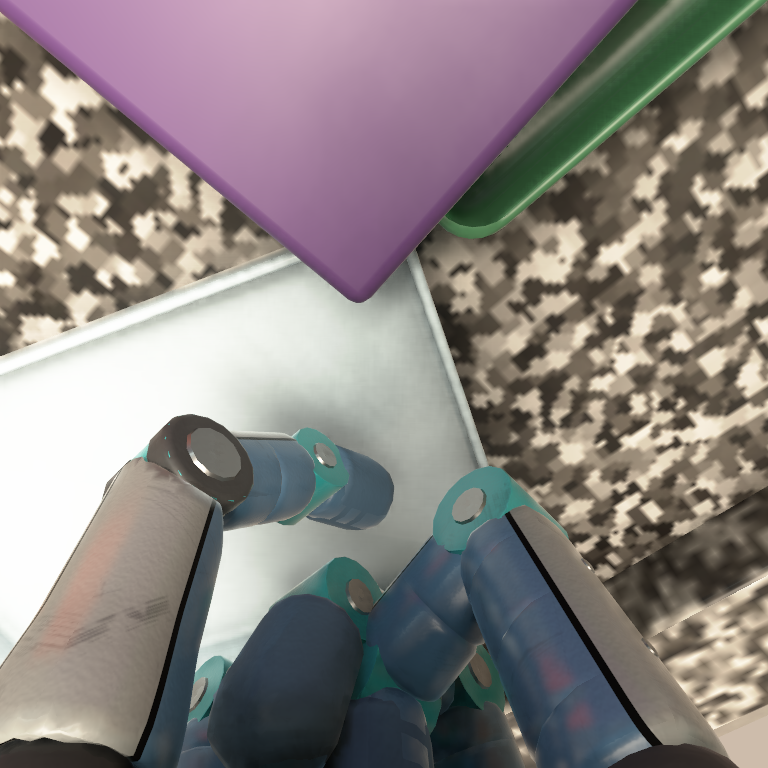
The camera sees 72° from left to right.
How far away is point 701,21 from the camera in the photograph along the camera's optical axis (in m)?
0.082

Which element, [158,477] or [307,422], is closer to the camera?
[158,477]

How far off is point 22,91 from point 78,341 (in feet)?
0.150

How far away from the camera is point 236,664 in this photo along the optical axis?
65 millimetres

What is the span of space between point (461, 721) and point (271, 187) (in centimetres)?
8.7

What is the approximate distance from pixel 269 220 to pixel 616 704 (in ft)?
0.241

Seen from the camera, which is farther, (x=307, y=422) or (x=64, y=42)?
(x=307, y=422)

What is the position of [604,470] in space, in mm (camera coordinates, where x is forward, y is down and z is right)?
(134, 22, 56)

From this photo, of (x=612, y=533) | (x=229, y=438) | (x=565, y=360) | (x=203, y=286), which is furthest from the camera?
(x=612, y=533)

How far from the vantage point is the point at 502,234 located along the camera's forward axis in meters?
0.107

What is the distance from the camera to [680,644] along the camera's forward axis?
0.439ft

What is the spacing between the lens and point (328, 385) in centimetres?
11.9

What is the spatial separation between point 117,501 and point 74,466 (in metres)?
0.081

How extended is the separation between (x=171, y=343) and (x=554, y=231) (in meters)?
0.084

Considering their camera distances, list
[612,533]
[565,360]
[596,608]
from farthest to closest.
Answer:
1. [612,533]
2. [565,360]
3. [596,608]

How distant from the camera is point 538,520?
6.8 cm

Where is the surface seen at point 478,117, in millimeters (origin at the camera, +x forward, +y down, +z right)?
(74, -38, 13)

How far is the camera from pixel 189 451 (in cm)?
7.0

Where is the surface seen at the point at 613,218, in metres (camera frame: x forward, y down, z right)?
(0.106, -0.033, 0.046)

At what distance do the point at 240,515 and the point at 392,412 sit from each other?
5.2 centimetres

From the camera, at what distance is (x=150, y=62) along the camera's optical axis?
0.071 m

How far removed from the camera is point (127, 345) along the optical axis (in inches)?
4.51

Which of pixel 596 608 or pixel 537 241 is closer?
pixel 596 608
